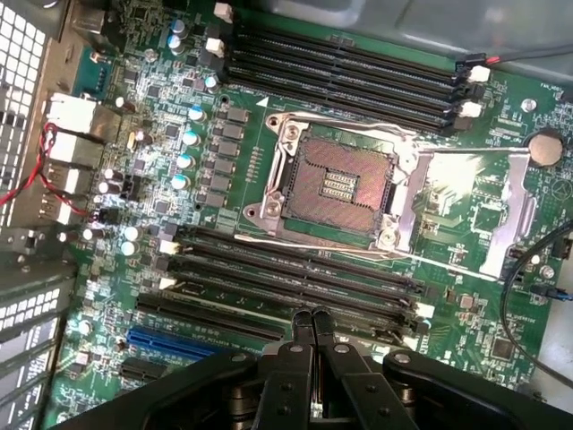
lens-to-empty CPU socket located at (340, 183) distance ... 21.1 cm
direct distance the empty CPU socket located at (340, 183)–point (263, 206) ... 4.8 cm
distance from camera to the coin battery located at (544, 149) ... 20.4 cm
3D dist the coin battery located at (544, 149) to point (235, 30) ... 19.1 cm
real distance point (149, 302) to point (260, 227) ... 7.8 cm
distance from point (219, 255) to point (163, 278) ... 3.3 cm
